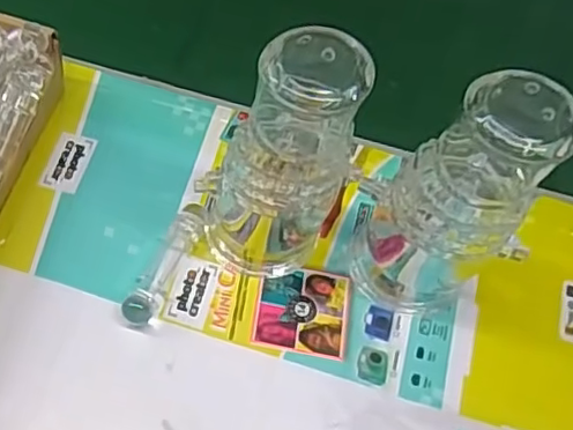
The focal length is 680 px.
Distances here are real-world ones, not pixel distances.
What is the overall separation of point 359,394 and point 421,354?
52mm

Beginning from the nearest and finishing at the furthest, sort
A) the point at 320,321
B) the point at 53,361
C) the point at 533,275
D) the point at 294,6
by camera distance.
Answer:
1. the point at 53,361
2. the point at 320,321
3. the point at 533,275
4. the point at 294,6

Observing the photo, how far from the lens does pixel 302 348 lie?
0.452 m

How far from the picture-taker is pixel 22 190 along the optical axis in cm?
47.0

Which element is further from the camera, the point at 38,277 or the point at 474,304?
the point at 474,304

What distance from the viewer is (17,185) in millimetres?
469

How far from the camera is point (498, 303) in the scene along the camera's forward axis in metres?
0.500

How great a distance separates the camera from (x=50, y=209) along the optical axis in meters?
0.465

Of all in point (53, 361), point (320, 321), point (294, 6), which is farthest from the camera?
point (294, 6)

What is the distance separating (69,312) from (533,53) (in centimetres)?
59.0

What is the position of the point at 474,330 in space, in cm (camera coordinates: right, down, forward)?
(12.3, 7.8, 48.3)

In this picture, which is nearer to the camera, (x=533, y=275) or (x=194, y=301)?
(x=194, y=301)

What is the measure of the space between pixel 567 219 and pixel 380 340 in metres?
0.171

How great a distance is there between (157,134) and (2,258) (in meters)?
0.149

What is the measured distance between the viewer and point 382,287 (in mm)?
487

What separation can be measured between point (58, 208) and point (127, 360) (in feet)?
0.403

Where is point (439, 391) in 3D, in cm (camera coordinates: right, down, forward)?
(9.6, 11.4, 45.4)

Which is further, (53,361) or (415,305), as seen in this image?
(415,305)

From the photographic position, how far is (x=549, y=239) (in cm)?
52.5

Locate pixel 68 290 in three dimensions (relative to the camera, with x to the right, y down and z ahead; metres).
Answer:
(-0.147, 0.051, 0.442)

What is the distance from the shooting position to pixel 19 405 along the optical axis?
1.314ft

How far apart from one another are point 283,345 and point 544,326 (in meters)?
0.180

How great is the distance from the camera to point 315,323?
1.519 feet
